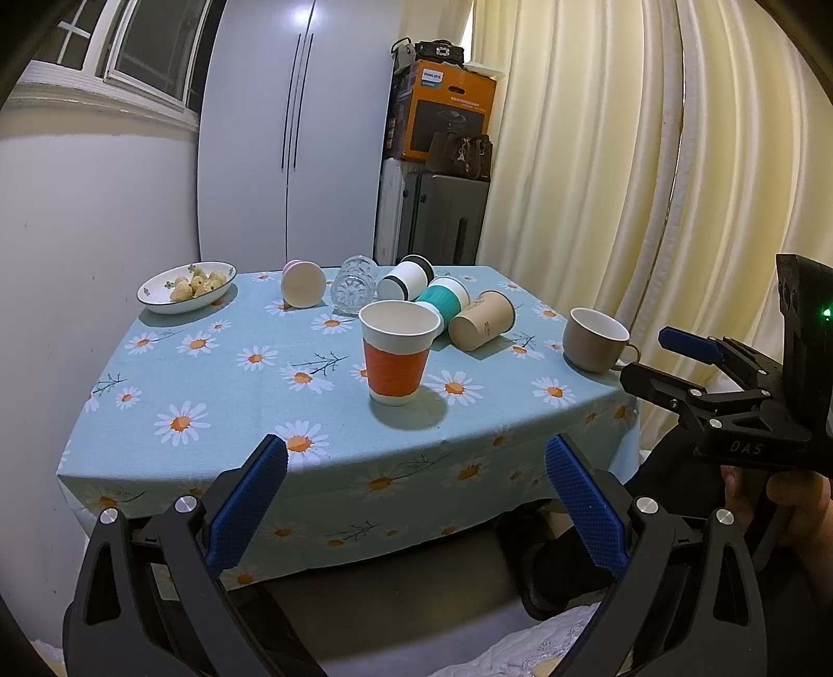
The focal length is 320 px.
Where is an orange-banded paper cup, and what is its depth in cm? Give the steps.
Location: (389, 367)
Edge pixels: (372, 397), (405, 301)
Span in the image = sqrt((405 - 372)**2 + (397 - 301)**2) = 102 px
Physical span ~ 10.5 cm
Distance from the camera = focal length * physical span / span in the image = 320 * 10.5 / 102 = 32.9 cm
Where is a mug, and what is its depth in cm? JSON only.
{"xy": [594, 341], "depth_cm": 39.6}
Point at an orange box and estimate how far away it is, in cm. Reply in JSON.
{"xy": [432, 97], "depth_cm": 117.5}
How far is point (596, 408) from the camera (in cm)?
39.1
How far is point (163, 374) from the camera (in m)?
0.307
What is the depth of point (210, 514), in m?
0.062
